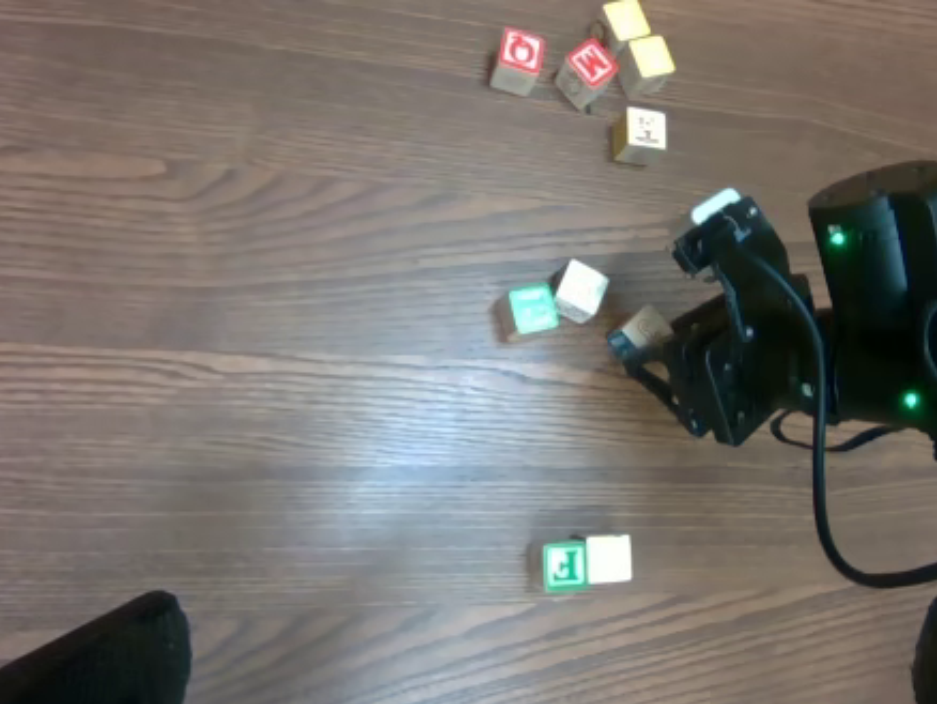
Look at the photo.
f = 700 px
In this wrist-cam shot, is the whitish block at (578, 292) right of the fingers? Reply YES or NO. YES
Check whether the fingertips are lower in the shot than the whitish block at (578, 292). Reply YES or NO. YES
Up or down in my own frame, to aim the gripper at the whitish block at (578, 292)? down
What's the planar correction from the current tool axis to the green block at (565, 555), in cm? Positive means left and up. -1.5, -22.1
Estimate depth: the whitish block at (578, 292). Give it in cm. 47.4
